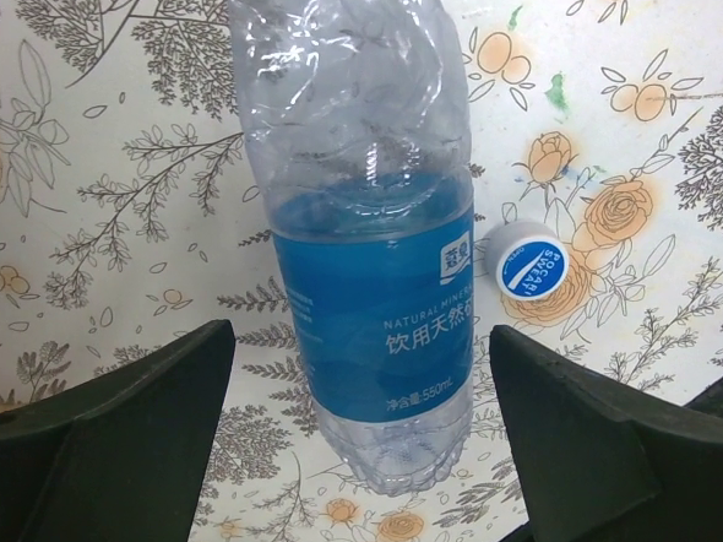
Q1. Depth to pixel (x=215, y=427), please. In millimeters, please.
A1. about 141 mm

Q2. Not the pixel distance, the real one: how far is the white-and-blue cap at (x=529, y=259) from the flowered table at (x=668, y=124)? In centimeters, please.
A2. about 7.0 cm

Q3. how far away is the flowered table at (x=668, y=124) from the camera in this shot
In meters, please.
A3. about 0.175 m

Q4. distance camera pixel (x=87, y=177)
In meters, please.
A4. about 0.177 m

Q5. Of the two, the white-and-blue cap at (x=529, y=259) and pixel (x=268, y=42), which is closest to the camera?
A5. pixel (x=268, y=42)

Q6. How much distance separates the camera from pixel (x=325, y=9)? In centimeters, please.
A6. about 15.3 cm

